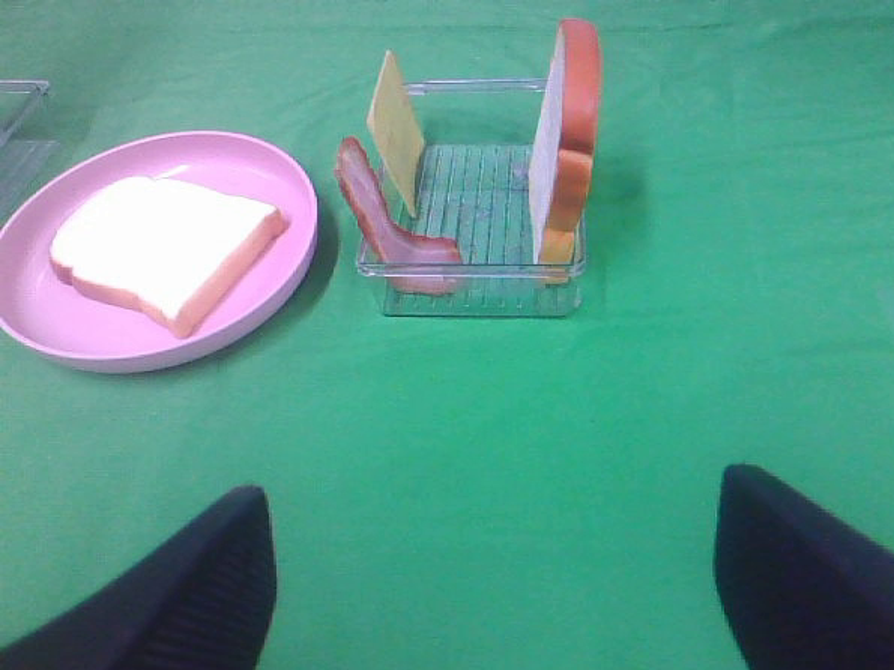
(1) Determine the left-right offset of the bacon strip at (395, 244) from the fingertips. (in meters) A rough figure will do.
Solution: left by 0.05 m
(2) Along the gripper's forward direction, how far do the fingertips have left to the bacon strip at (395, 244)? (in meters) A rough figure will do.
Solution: ~0.36 m
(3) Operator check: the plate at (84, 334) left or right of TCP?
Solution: left
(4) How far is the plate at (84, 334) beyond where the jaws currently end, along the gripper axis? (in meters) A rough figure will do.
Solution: ~0.34 m
